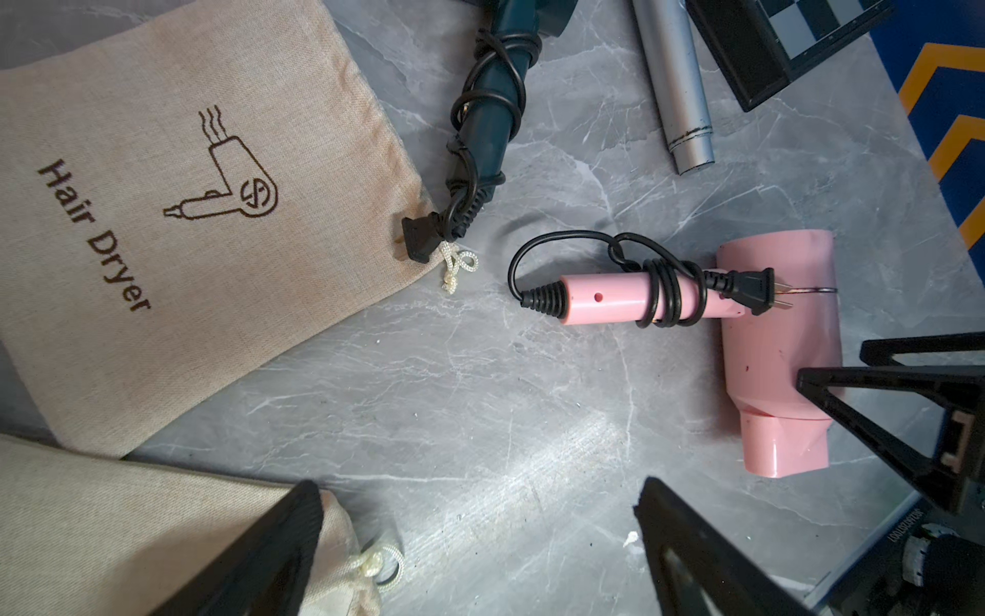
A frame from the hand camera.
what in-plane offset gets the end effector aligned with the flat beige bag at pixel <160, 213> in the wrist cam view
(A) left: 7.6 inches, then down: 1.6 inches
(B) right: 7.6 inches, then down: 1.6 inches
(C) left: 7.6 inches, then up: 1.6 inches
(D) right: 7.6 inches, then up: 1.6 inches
C
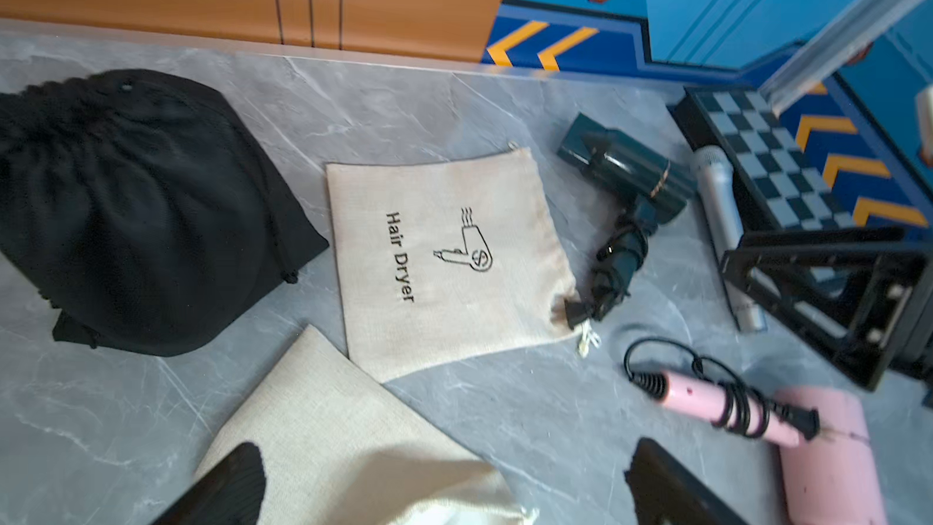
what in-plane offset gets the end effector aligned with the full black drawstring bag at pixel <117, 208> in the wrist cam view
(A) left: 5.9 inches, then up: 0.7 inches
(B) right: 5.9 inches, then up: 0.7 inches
A
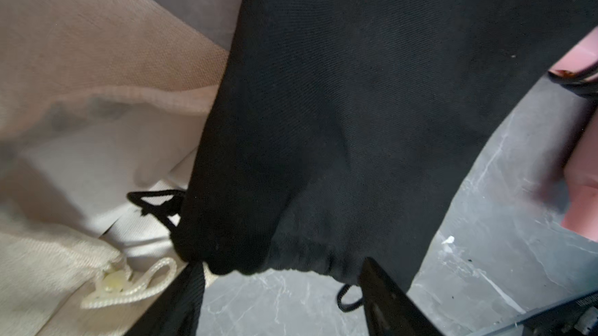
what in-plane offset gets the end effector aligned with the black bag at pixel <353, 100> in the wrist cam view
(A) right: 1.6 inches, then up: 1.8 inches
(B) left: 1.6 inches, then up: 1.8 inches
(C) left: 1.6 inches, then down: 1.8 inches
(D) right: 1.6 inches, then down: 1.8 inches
A
